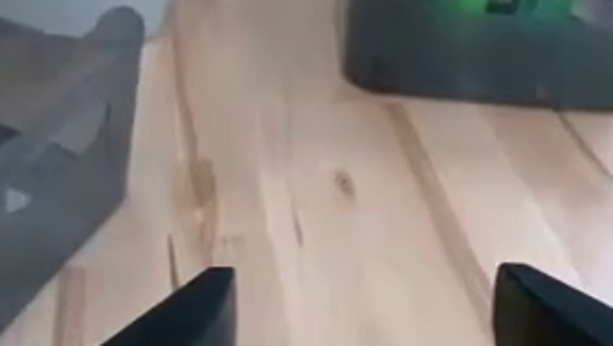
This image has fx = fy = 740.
Say the depth of the spot at pixel (326, 39).
1) 93.8 centimeters
2) 22.3 centimeters
3) 45.7 centimeters
=> 3) 45.7 centimeters
From this vantage point, how far off is the spot at pixel (270, 125)?
1) 38.1 centimeters
2) 58.8 centimeters
=> 1) 38.1 centimeters
Which one's nearer, the spot at pixel (249, 87) or the spot at pixel (408, 301)?
1) the spot at pixel (249, 87)
2) the spot at pixel (408, 301)
=> 2) the spot at pixel (408, 301)
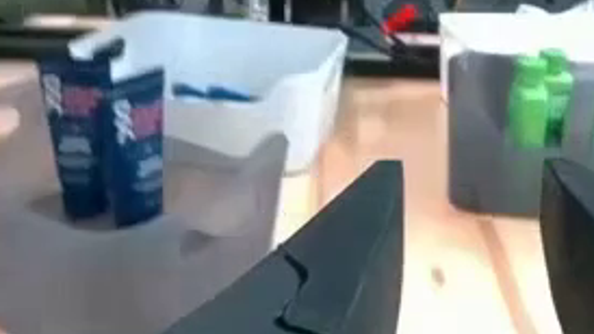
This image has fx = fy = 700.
Say the depth of the spot at pixel (298, 215).
1) 49.5 centimeters
2) 12.0 centimeters
3) 24.3 centimeters
=> 1) 49.5 centimeters
From this vantage point, how far off is the spot at pixel (287, 191)?
1) 32.4 centimeters
2) 52.8 centimeters
=> 2) 52.8 centimeters
Which one's nearer, the spot at pixel (419, 176) or the spot at pixel (139, 24)?
1) the spot at pixel (419, 176)
2) the spot at pixel (139, 24)
=> 1) the spot at pixel (419, 176)
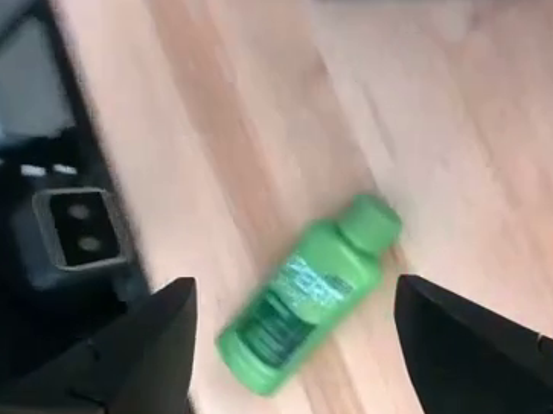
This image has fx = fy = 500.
Say the depth of the spot at pixel (273, 323).
1) 10.1 centimeters
2) 20.5 centimeters
3) 5.0 centimeters
4) 41.5 centimeters
=> 2) 20.5 centimeters
From this vantage point, how far off is the spot at pixel (29, 244)?
1) 112.0 centimeters
2) 24.0 centimeters
3) 51.9 centimeters
=> 2) 24.0 centimeters
Which one's nearer, the spot at pixel (480, 60) or the spot at pixel (255, 85)?
1) the spot at pixel (255, 85)
2) the spot at pixel (480, 60)
=> 2) the spot at pixel (480, 60)
